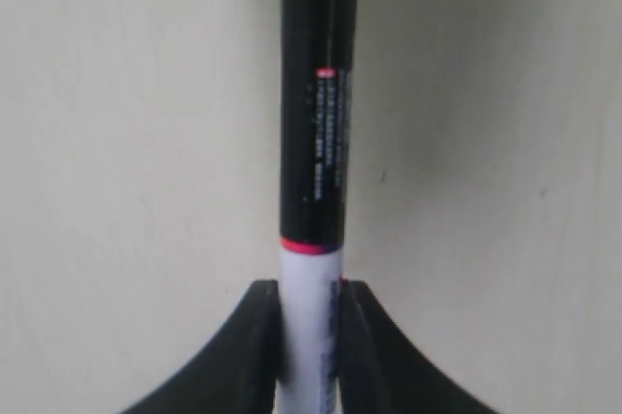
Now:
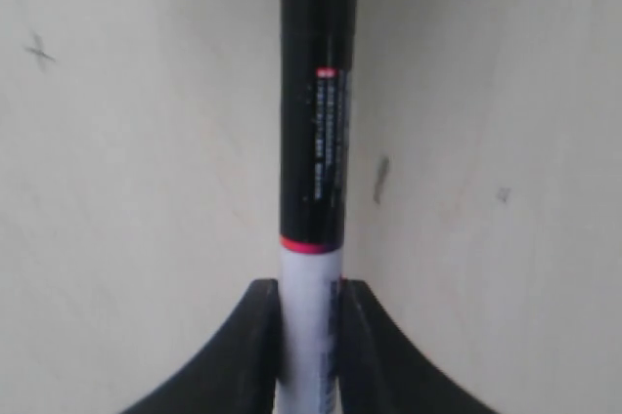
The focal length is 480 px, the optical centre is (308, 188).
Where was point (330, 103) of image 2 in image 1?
moved
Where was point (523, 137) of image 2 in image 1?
out of view
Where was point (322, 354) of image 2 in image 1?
moved
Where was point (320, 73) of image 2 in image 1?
moved
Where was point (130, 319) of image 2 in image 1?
out of view
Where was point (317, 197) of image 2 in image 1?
moved
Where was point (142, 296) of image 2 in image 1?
out of view
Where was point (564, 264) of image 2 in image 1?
out of view
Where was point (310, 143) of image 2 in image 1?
moved
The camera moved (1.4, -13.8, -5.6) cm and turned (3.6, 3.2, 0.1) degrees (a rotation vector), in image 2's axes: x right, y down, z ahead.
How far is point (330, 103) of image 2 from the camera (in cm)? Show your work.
Match in image 1: it moved, so can't triangulate
Depth by eye ~ 8.5 cm
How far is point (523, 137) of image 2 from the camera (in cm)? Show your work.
Match in image 1: out of view, so can't triangulate
Depth by eye ~ 12.2 cm
